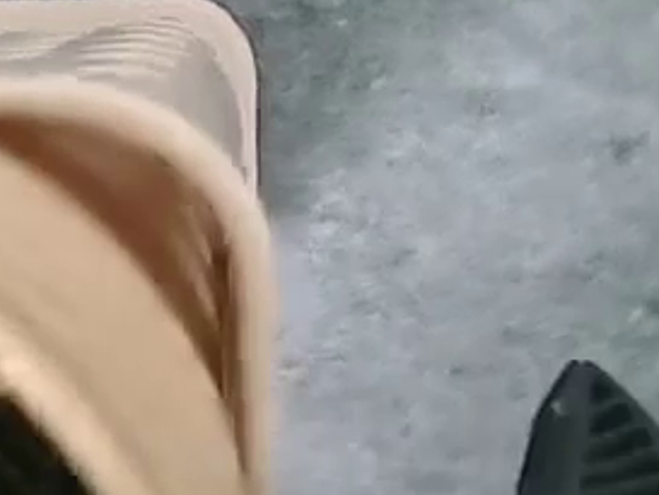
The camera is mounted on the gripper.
does the surface at (x=298, y=141) sit further than 40 centimetres away from the lens Nope
distance from camera to the surface at (x=76, y=486)? Roughly is fine. Don't use digits. Eleven centimetres
What distance separates the surface at (x=503, y=409) from the surface at (x=585, y=63)? Roughly is fine. Don't use digits. Eight centimetres
quick q: the surface at (x=585, y=63) under 50 centimetres from the cam? Yep
How far is the surface at (x=539, y=141) from where the picture was taken? Roughly is fine. Don't use digits. Twenty-five centimetres
The surface at (x=397, y=8): more than 49 centimetres from the lens or not? Nope
